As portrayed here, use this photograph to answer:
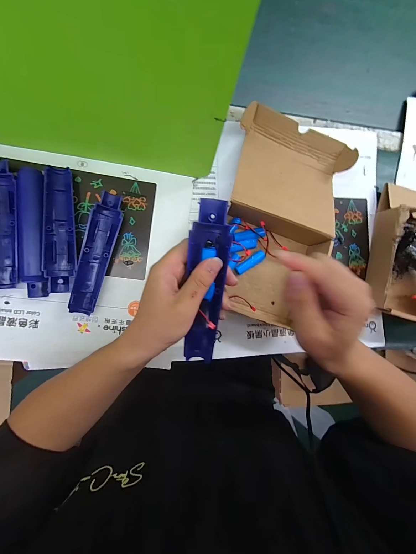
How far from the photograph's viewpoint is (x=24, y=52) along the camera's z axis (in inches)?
15.54

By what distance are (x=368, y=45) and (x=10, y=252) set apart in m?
0.671

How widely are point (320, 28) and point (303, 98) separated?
0.113 m

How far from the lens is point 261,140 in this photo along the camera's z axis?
1.231 ft

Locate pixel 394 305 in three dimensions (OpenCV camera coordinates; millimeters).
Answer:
(317, 50, 409)

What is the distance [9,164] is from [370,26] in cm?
62.7

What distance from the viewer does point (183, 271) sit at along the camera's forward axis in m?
0.236

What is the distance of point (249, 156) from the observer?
1.183 feet

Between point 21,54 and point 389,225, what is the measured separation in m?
0.654

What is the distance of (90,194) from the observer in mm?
344

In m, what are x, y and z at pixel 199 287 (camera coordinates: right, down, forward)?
(-0.008, 0.009, 0.219)

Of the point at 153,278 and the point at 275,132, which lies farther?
the point at 275,132

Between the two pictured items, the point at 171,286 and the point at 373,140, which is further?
the point at 373,140

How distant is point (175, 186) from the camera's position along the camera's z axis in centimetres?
36.3

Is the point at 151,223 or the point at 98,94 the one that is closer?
the point at 151,223

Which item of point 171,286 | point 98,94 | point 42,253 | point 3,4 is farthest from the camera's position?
point 98,94

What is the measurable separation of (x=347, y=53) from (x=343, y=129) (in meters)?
0.142

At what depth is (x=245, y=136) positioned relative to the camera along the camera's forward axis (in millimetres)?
372

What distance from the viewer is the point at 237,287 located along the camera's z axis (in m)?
0.372

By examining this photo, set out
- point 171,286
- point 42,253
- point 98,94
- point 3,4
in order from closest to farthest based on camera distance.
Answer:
point 171,286, point 42,253, point 3,4, point 98,94

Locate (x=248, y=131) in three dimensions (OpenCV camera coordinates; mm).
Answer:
(62, -225, 372)

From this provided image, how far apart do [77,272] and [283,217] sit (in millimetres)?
294

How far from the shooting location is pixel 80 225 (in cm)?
34.2
